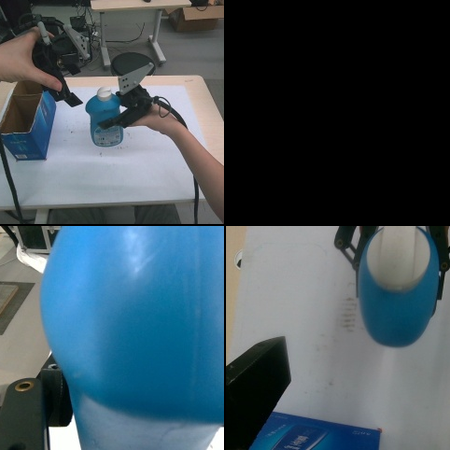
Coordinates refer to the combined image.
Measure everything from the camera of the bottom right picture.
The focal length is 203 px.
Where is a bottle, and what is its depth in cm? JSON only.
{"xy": [399, 315], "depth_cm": 13.1}
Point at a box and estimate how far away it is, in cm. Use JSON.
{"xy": [317, 436], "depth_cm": 34.7}
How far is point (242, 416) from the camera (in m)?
0.07
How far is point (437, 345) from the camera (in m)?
0.40
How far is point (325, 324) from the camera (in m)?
0.43
